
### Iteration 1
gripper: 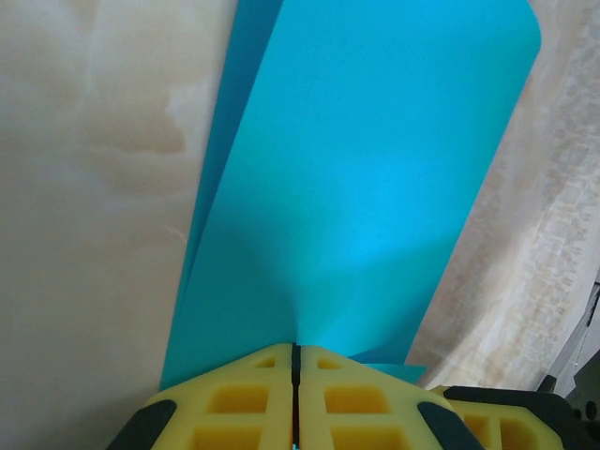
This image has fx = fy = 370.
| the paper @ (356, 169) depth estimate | 9cm |
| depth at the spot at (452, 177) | 12cm |

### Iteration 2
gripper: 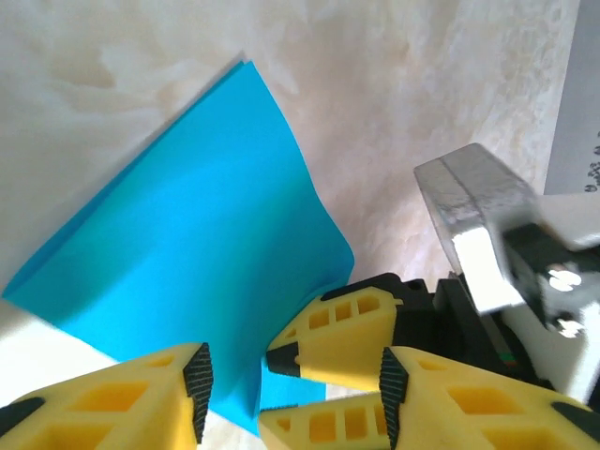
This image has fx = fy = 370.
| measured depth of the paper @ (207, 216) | 13cm |
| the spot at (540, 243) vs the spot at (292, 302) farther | the spot at (292, 302) |
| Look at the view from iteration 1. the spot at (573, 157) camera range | 23cm |
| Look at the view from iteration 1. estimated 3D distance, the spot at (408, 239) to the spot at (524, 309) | 20cm |
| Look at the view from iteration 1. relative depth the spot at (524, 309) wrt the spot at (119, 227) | 20cm |
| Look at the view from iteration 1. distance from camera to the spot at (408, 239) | 12cm |
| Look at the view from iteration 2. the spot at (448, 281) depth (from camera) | 16cm |
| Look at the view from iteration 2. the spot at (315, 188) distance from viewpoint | 17cm |
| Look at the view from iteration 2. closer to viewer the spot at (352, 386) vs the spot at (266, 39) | the spot at (266, 39) |
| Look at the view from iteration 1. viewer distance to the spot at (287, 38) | 7cm |
